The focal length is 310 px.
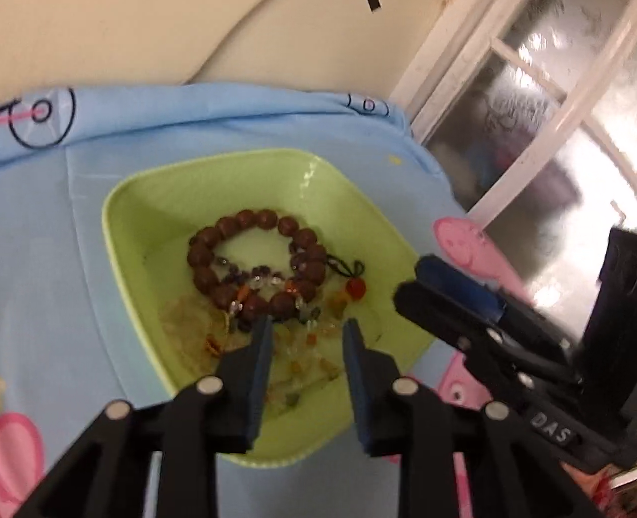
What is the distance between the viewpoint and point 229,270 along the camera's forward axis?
194 mm

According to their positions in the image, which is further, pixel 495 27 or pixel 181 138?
pixel 495 27

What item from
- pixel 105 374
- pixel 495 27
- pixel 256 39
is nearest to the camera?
pixel 105 374

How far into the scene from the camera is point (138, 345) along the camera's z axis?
0.493 feet

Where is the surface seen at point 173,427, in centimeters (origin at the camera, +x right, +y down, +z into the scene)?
(-3.5, 4.2, 6.2)

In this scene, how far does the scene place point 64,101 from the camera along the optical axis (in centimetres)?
17.5

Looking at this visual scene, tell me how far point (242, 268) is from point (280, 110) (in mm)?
225

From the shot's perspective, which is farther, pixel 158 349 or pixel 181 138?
pixel 181 138

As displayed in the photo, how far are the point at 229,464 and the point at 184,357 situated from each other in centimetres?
6.5

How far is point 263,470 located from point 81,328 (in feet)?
0.43

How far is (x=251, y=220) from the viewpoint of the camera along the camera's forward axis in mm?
220

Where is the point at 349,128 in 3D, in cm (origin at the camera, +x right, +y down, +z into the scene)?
(4.3, -17.5, 39.1)

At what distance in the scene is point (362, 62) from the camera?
396 millimetres

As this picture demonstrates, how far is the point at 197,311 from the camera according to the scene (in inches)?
6.77

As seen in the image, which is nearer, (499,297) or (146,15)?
(499,297)

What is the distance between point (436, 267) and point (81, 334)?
20.5 centimetres

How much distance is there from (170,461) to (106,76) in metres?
0.32

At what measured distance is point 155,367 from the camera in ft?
0.34

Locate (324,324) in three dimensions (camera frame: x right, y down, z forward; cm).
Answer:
(0.4, 4.4, 20.3)

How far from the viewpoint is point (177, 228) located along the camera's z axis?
7.66 inches

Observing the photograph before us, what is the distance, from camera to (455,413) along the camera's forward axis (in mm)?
71

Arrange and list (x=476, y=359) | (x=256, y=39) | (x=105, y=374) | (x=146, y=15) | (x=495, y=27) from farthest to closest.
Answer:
(x=495, y=27) → (x=256, y=39) → (x=146, y=15) → (x=105, y=374) → (x=476, y=359)

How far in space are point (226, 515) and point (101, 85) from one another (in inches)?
13.80
